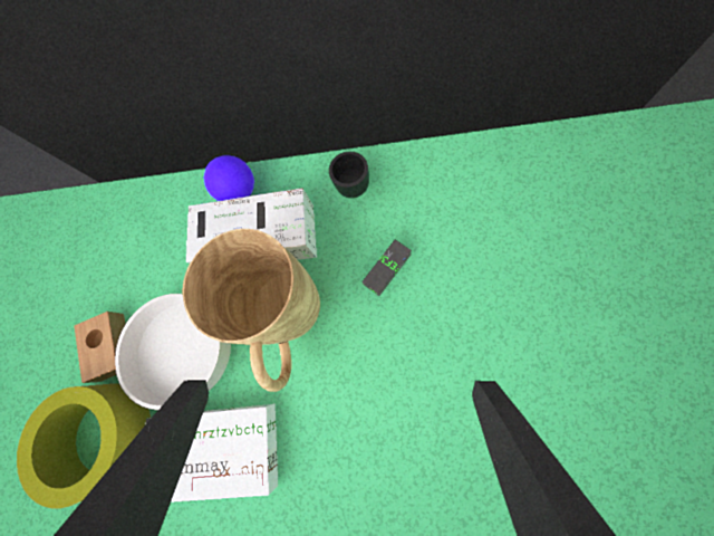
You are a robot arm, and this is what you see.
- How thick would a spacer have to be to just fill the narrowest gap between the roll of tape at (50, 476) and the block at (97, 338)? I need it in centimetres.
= 0.5
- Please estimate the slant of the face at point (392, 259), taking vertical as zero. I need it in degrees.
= 90
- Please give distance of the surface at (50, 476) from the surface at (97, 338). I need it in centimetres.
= 13.8
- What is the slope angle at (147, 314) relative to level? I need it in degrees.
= 84
